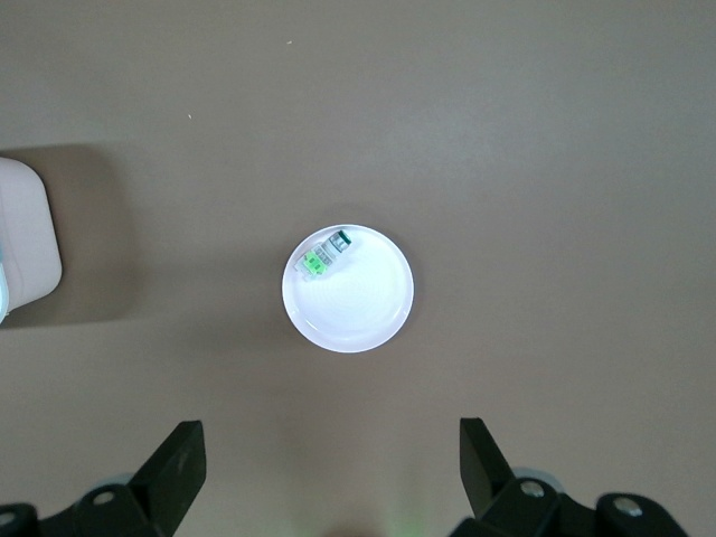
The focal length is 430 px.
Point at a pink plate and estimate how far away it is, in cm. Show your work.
Position in the image: (363, 314)
Edge pixels: (282, 288), (413, 288)
Size in the image = 413 - 282 = 131 px
True size ≈ 18.4 cm
Distance from the camera = focal length × true size / size in the image = 430 × 18.4 / 131 = 60.4 cm
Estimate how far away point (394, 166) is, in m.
0.59
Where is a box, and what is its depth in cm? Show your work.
Position in the image: (25, 241)
Edge pixels: (31, 169), (31, 302)
Size in the image = 302 - 169 = 133 px
True size ≈ 18.1 cm
Distance from the camera = focal length × true size / size in the image = 430 × 18.1 / 133 = 58.5 cm
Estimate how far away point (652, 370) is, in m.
0.63
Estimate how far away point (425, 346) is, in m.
0.64
